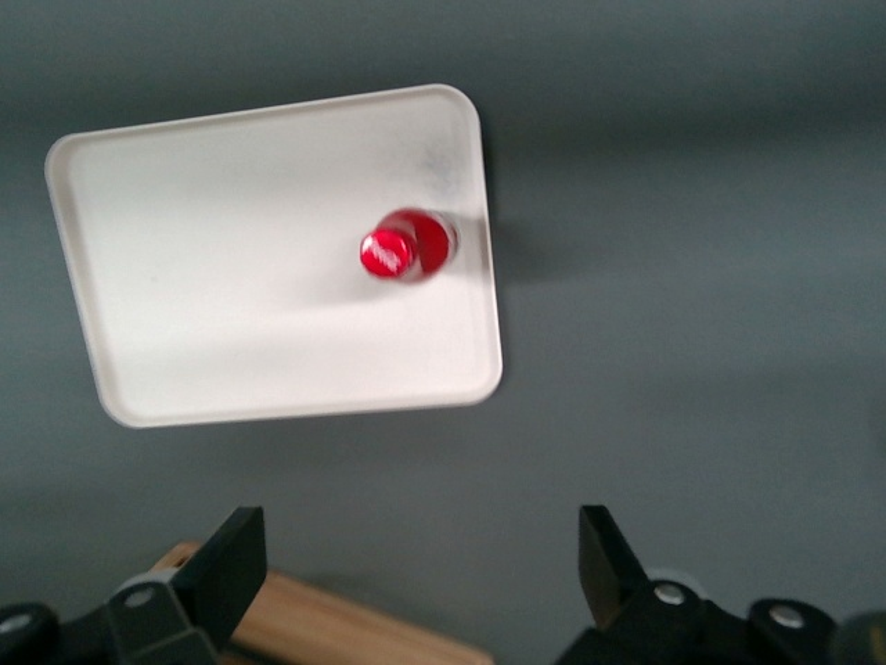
- If the camera had to face the tray at (222,277) squarely, which way would it rotate, left or right? Format: JSON
- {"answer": "left"}
- Which side border of the image, right or left, has less space between it and the tray at (222,277)? Format: JSON
- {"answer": "left"}
